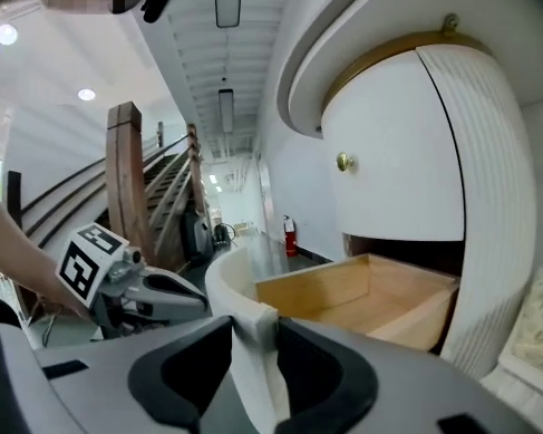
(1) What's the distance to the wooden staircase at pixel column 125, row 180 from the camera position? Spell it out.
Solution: Sixty-eight centimetres.
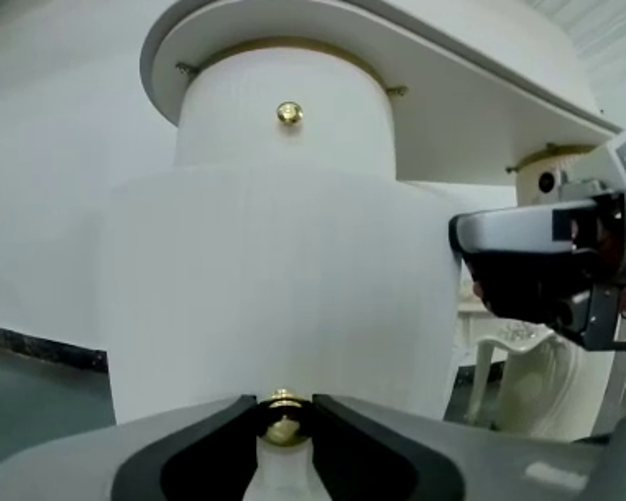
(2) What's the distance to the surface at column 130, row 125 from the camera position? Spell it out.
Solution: Seventy-three centimetres.
